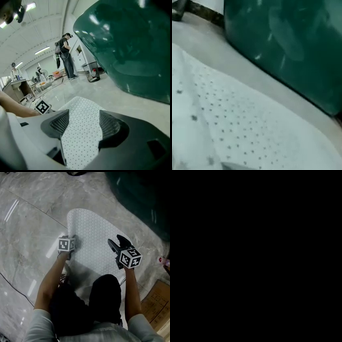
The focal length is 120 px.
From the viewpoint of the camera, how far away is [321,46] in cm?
44.1

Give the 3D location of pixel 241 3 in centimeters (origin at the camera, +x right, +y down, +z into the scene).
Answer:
(-3.9, -30.0, 42.8)

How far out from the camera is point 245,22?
0.459 meters

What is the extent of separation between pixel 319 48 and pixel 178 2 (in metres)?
0.565

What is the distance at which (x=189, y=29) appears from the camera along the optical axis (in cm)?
42.6

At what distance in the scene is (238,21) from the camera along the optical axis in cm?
47.0

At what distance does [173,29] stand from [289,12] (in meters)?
0.379

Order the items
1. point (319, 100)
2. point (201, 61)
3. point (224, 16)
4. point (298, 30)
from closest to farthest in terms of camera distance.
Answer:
1. point (201, 61)
2. point (298, 30)
3. point (224, 16)
4. point (319, 100)

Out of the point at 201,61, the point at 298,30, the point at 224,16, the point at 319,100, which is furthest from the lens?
the point at 319,100

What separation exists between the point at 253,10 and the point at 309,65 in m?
0.282

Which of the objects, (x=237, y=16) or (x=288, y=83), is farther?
(x=288, y=83)

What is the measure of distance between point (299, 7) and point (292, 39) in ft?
0.343

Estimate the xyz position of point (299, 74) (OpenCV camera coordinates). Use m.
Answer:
(0.171, -0.043, 0.520)

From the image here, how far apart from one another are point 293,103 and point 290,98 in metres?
0.026

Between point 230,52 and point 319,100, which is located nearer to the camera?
point 230,52

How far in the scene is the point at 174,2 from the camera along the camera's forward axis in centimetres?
39.1

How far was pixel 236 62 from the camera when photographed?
40.7 cm

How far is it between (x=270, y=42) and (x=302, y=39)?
4.35 inches

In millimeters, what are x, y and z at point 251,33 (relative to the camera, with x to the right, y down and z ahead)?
(-14, -195, 469)

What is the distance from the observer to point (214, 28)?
69.3 centimetres

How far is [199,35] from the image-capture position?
42.1 centimetres

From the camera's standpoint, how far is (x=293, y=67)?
507mm

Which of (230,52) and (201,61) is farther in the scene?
(230,52)
